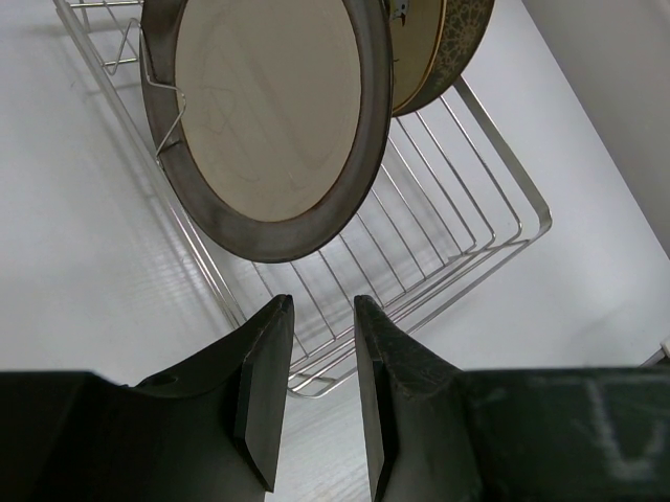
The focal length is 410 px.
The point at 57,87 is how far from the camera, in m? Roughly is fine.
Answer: 0.34 metres.
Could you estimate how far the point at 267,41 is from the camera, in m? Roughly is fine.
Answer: 0.24 metres.
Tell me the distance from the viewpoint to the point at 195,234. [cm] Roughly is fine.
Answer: 35 centimetres.
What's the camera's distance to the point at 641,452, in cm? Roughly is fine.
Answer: 3 centimetres.
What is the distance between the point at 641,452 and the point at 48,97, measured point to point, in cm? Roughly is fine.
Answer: 43 centimetres.
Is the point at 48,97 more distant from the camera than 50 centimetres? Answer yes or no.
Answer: No.
